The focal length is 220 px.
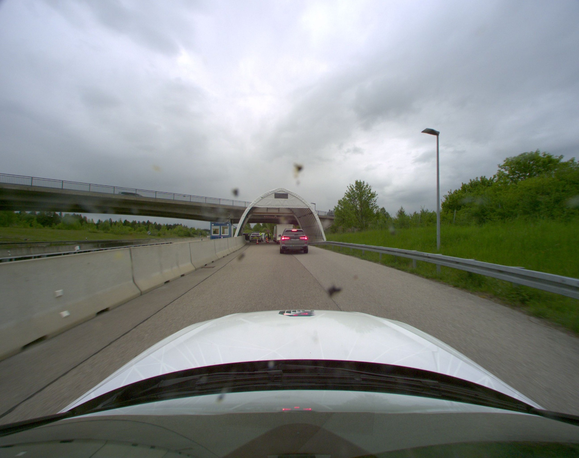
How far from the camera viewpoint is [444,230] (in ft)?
38.3

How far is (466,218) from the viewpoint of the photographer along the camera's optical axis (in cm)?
1584

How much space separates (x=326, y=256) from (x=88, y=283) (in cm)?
1070

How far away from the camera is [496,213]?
13.8m

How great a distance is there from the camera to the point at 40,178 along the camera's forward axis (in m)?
26.4

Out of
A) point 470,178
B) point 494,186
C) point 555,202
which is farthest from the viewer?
point 470,178

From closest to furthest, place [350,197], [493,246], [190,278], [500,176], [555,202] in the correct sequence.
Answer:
1. [190,278]
2. [493,246]
3. [555,202]
4. [500,176]
5. [350,197]

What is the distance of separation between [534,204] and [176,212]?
41685mm

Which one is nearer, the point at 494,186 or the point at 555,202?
the point at 555,202

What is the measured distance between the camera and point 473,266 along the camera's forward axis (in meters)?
5.36

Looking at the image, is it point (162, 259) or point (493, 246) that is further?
point (493, 246)

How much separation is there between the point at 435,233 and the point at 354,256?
438 centimetres

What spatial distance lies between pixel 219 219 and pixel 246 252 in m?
32.9

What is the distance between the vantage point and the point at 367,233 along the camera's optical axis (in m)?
20.3

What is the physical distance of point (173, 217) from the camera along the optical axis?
150 feet

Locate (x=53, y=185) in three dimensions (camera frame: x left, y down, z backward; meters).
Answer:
(30.02, -5.15, -27.10)

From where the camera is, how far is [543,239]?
6.67 metres

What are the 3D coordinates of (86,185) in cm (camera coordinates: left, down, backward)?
(2754, -556, -2884)

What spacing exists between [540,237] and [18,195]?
46150 mm

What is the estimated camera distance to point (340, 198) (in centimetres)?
3666

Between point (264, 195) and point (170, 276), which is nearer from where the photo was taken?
point (170, 276)

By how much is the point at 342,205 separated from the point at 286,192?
47.3 ft

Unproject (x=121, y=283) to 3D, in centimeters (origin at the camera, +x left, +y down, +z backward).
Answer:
(389, 124, -491)
